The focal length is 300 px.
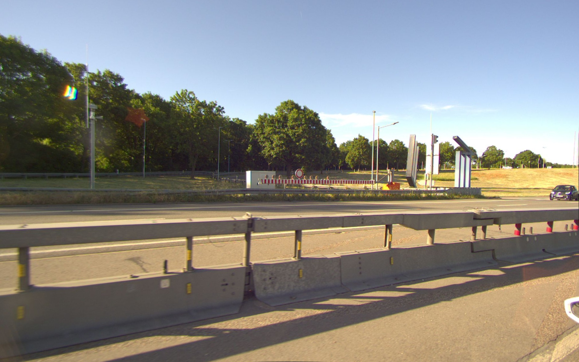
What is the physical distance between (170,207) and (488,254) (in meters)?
10.4

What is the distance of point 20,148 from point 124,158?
22.6m

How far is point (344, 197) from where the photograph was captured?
20.4m

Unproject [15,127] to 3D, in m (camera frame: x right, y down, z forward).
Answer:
(-34.19, -6.67, 36.74)

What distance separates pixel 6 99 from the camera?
3099 centimetres

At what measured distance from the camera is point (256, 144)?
170ft

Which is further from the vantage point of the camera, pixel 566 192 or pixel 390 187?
pixel 566 192

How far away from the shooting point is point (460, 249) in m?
5.21

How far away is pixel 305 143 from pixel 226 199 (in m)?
32.0

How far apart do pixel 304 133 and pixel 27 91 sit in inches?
1347

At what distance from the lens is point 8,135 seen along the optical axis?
3679 centimetres

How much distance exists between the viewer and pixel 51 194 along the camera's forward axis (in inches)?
493

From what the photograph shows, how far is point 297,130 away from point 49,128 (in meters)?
35.1

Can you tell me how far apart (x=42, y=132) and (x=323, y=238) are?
4991 cm

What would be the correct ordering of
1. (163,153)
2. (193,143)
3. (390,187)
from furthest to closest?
(163,153)
(193,143)
(390,187)

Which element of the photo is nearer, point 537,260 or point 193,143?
point 537,260

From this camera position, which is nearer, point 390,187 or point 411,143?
point 390,187

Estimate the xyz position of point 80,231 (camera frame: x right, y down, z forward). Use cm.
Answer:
(-439, 96, 617)

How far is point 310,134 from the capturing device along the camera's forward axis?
156ft

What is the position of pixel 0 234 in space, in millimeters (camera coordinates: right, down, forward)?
(-5515, 937, 5615)

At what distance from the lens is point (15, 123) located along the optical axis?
3686 cm

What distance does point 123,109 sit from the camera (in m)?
46.2

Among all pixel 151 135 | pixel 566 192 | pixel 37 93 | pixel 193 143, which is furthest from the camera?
pixel 151 135
